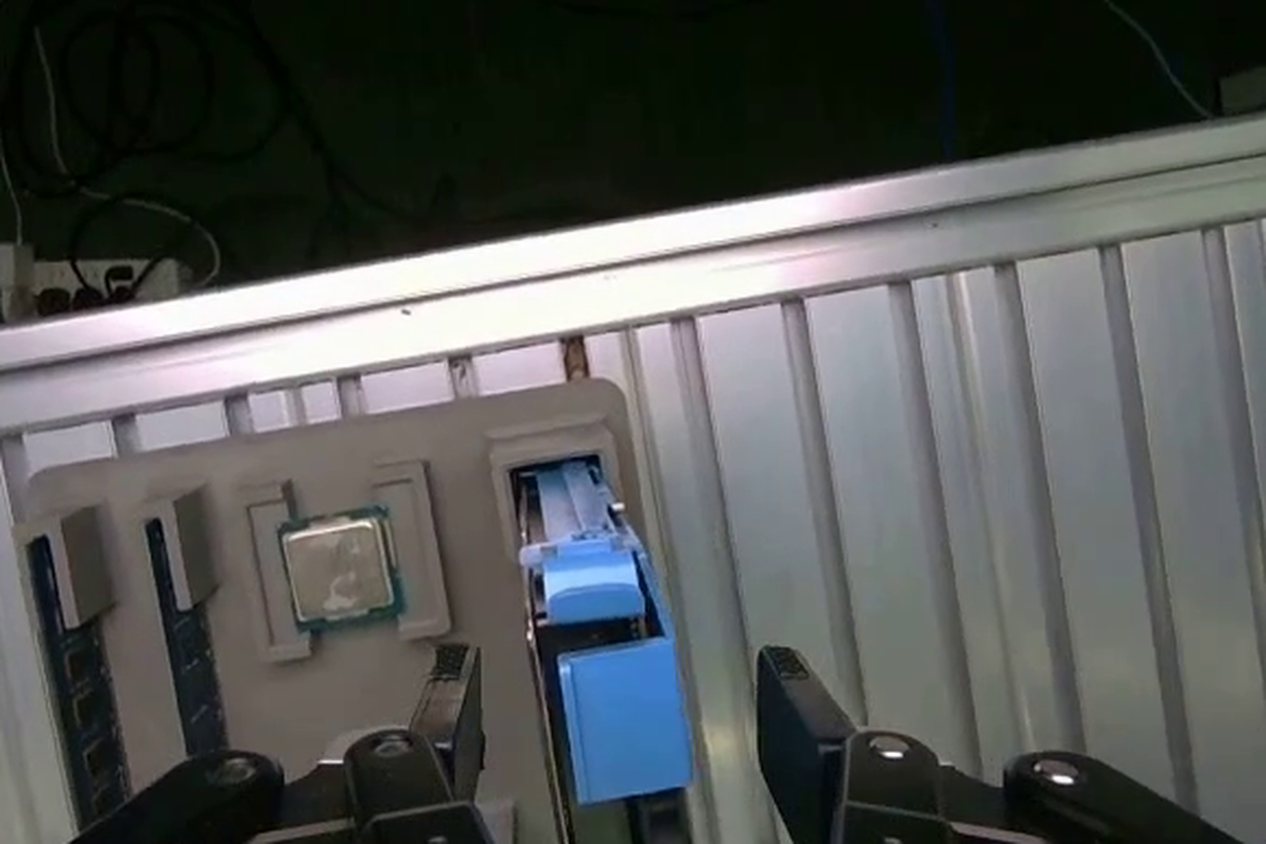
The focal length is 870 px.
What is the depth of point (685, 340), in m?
0.308
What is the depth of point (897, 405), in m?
0.311
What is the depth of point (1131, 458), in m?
0.315
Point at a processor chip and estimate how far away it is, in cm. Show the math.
Location: (335, 556)
Endpoints: (330, 517), (350, 622)
Size in pixels = √((350 − 330)² + (622 − 517)²) = 107 px
Actual size ≈ 3.6 cm
Depth = focal length × actual size / size in pixels = 870 × 3.6 / 107 = 29.3 cm
